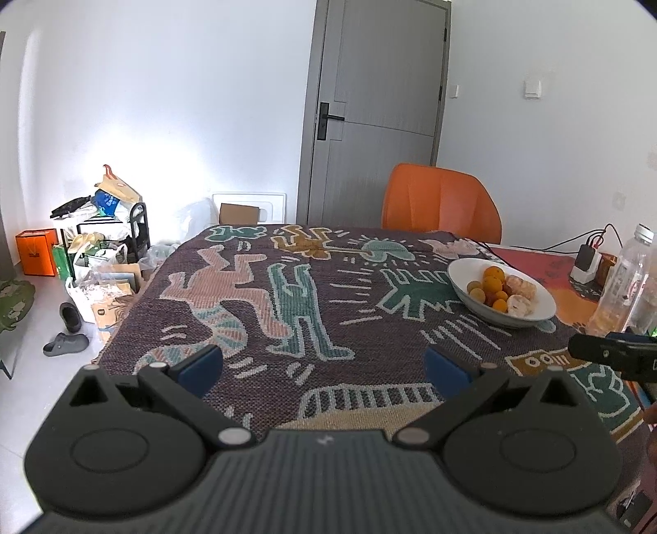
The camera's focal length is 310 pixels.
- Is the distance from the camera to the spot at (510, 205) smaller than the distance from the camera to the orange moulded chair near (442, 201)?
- no
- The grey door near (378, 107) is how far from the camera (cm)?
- 166 cm
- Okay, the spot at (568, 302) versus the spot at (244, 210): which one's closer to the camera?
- the spot at (568, 302)
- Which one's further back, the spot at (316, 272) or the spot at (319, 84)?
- the spot at (319, 84)
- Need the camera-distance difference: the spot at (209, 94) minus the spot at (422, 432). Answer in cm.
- 143 cm
